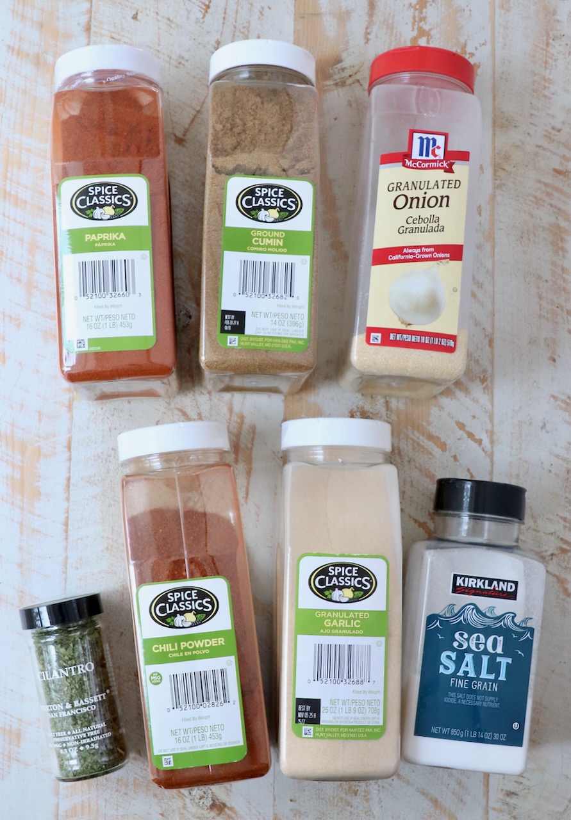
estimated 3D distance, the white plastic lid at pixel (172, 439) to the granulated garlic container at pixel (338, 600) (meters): 0.133
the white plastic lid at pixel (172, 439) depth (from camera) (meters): 0.643
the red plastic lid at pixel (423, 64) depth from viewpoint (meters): 0.665
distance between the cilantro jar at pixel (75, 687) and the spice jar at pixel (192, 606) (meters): 0.088
